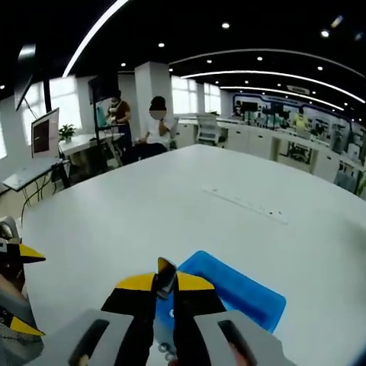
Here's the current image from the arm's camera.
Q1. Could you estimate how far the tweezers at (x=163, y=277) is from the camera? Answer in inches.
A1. 3.6 in

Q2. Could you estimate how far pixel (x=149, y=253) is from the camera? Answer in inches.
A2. 11.7 in

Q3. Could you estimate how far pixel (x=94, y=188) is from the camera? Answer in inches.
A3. 22.0 in

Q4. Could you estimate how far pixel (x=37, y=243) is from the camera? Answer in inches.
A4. 10.9 in

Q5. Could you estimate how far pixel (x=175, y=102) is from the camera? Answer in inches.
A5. 191.7 in

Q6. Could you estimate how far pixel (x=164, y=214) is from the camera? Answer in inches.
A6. 16.4 in

